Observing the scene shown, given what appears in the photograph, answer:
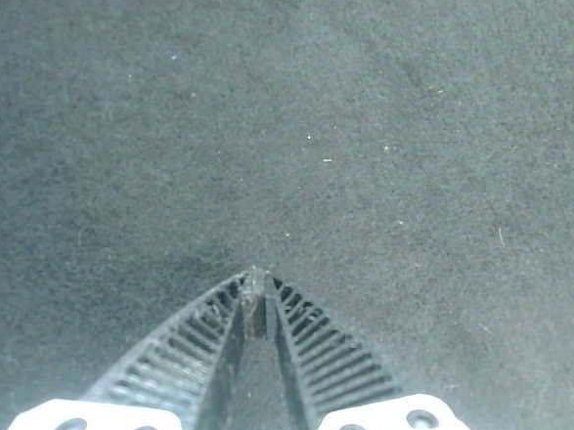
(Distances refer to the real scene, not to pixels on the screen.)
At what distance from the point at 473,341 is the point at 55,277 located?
0.465 ft

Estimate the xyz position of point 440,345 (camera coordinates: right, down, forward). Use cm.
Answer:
(5.2, 4.4, 14.9)

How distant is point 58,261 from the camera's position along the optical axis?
0.15m

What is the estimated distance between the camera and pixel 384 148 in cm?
15.9

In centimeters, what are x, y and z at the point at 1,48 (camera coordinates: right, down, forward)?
(-10.1, -5.9, 15.6)

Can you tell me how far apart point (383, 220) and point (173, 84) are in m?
0.09

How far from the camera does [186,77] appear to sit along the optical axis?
0.16m

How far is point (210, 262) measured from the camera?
150mm

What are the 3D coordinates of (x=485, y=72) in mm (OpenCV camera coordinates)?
(74, -53, 165)

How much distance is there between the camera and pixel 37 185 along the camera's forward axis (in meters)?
0.15

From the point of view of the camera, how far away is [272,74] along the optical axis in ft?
0.53

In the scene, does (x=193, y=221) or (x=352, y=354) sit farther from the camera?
(x=193, y=221)

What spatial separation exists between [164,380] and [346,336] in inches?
1.56

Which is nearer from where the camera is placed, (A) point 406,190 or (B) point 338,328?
(B) point 338,328

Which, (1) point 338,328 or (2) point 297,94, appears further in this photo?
(2) point 297,94

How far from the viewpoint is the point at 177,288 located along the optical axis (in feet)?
0.49

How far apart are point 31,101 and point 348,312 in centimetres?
13.1

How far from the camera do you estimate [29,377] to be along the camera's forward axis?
14.2 cm

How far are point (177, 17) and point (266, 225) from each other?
83 millimetres

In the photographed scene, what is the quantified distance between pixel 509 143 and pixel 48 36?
0.17 m

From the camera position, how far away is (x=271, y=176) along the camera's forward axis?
15.5cm
